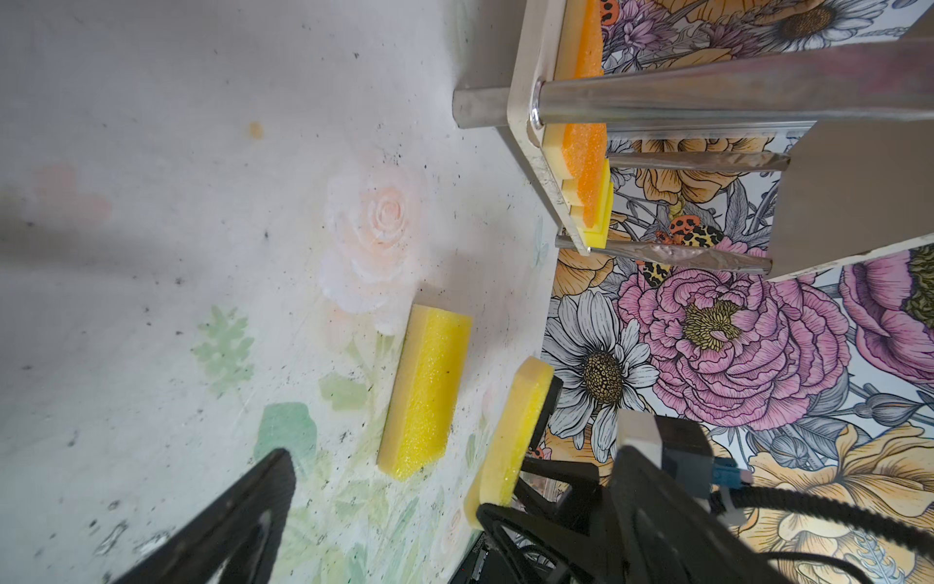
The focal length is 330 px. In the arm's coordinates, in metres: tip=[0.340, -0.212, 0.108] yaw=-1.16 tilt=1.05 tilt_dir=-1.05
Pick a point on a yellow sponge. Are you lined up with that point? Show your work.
Yellow sponge: at (436, 341)
Spot straight below the gripper: (253, 361)
Error right in the image: about 0.115 m
Error up in the image: about -0.045 m (measured parallel to the ground, though from here the point appears above the landing spot)
Image right, in the arm's axes = (cos(yaw), sin(yaw)) = (cos(-1.16), sin(-1.16)) = (0.399, -0.917)
Image up, in the arm's axes = (-sin(yaw), cos(yaw)) = (0.917, 0.399)
Move = error right * image right + error up * image up = 0.115 * (0.399, -0.917) + (-0.045) * (0.917, 0.399) = (0.005, -0.123) m
New position = tip + move = (0.340, -0.212) + (0.005, -0.123) = (0.345, -0.335) m
Distance to move = sqrt(0.005^2 + (-0.123)^2) = 0.123 m
Lined up (within 0.02 m)? 0.123 >= 0.02, so no
